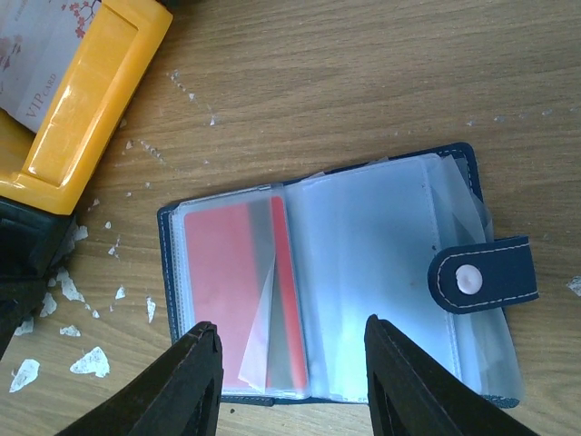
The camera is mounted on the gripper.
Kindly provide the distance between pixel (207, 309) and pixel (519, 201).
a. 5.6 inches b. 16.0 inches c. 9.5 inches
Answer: a
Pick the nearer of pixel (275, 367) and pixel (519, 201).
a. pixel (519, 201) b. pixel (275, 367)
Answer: a
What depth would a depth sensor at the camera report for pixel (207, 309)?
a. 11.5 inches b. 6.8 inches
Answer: b
